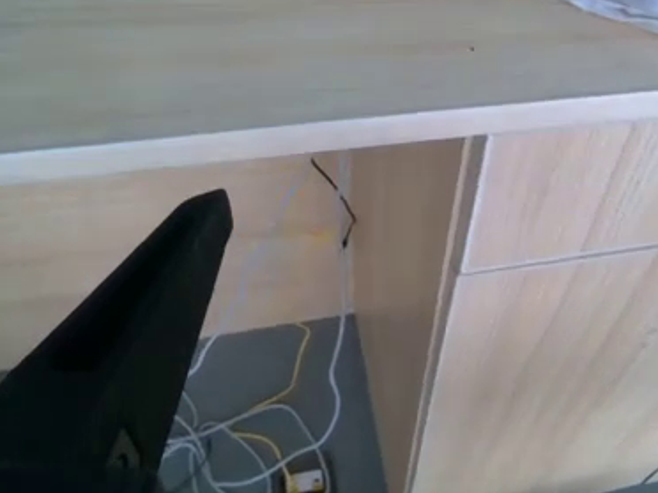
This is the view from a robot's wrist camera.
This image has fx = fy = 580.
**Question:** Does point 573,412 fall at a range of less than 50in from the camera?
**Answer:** Yes

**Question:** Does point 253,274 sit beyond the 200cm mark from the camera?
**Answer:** No

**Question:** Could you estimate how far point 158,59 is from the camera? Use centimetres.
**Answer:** 31.9cm

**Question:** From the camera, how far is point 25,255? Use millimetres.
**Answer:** 1036mm

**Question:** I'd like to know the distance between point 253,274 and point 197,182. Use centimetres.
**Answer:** 25.3cm

